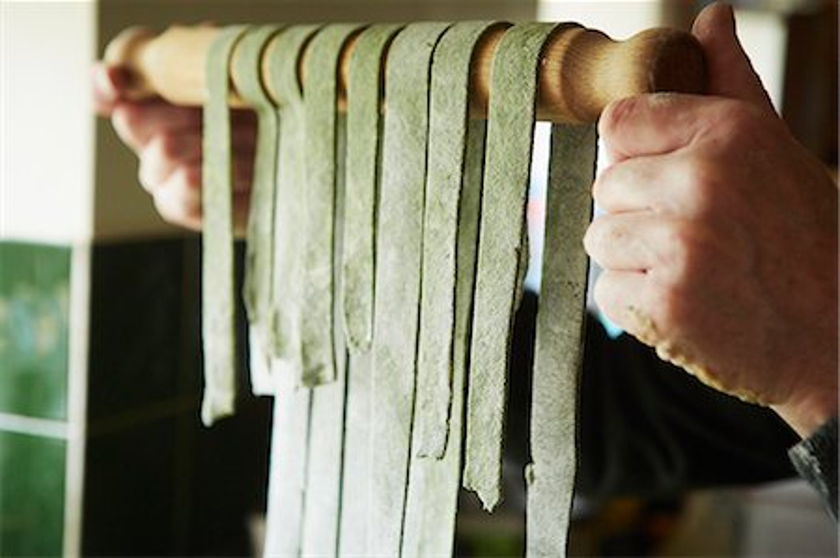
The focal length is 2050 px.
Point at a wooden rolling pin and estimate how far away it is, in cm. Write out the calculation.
Pixel: (564, 69)
Opposite edges: (105, 58), (704, 69)
Apparent size = sqrt((704 - 105)**2 + (69 - 58)**2) = 599 px
Real size ~ 34.3 cm
Depth = focal length * real size / apparent size = 2050 * 34.3 / 599 = 117.4 cm
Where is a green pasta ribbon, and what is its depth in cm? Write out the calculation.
Pixel: (501, 251)
Opposite edges: (482, 501), (519, 27)
Apparent size = sqrt((519 - 482)**2 + (501 - 27)**2) = 475 px
Real size ~ 27.5 cm
Depth = focal length * real size / apparent size = 2050 * 27.5 / 475 = 118.7 cm
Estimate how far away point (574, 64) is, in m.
1.17
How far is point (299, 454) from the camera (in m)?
1.39
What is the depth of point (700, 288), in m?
1.10
